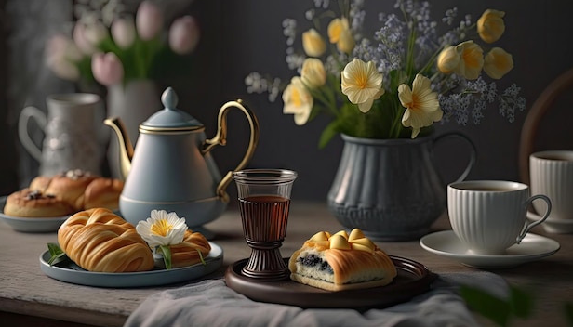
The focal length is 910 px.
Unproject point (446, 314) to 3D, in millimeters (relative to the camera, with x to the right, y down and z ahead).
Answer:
(203, 192, 1153)

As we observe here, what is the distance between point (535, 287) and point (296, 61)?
0.70 meters

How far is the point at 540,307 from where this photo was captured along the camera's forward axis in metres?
1.25

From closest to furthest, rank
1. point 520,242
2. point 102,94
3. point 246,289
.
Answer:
point 246,289 → point 520,242 → point 102,94

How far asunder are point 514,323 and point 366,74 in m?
0.48

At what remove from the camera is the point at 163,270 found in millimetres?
1343

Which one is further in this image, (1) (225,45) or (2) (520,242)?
(1) (225,45)

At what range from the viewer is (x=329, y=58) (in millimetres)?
1732

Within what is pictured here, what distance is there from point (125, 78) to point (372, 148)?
73 cm

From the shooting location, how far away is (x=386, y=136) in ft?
5.36

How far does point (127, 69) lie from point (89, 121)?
0.18m

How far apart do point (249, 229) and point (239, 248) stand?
308 mm

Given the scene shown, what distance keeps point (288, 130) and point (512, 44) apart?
0.55 metres

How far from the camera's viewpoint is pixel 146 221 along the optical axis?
1.44 meters

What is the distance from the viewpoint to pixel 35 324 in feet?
4.39

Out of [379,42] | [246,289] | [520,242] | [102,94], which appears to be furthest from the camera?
[102,94]

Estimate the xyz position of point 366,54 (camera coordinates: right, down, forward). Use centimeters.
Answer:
(14, -20, 163)

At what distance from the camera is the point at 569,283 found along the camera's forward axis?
1.37 metres

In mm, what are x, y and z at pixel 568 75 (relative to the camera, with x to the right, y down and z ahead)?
(568, -177, 1824)

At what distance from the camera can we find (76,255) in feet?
4.43

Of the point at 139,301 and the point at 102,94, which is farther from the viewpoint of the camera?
the point at 102,94

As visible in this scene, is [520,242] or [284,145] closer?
[520,242]

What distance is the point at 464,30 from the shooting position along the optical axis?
1654 mm
